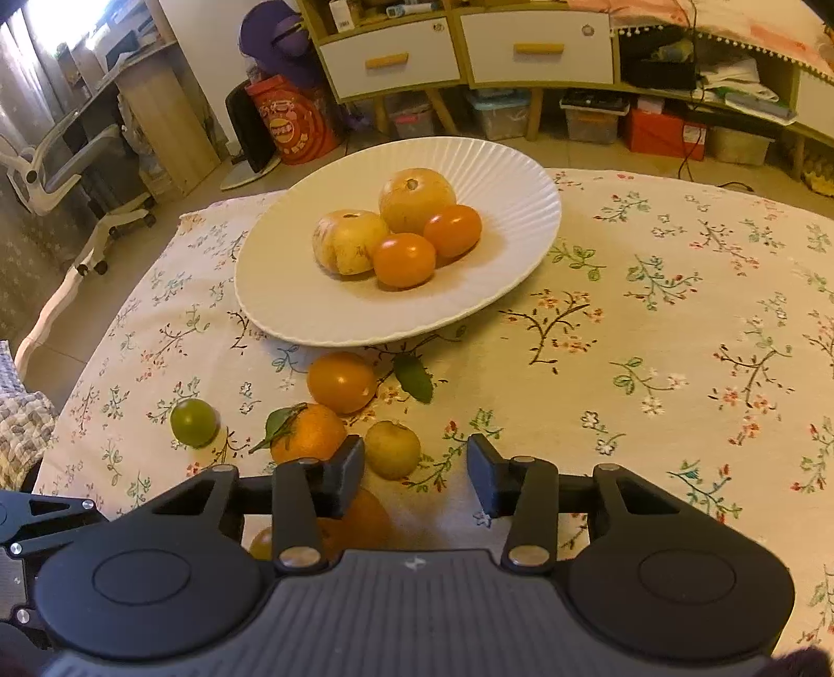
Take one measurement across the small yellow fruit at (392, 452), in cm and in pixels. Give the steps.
Actual span ≈ 2.7 cm
Edge pixels: (391, 421), (394, 481)
Span in the image = √((394 − 391)² + (481 − 421)²) = 60 px
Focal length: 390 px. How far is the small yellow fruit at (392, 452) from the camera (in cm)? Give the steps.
Depth = focal length × actual span / span in the image = 390 × 2.7 / 60 = 17.6 cm
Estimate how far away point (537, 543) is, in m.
0.059
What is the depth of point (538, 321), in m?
0.197
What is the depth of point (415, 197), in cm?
22.7
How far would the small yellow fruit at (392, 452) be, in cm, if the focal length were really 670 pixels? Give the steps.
Depth = focal length × actual span / span in the image = 670 × 2.7 / 60 = 30.2 cm
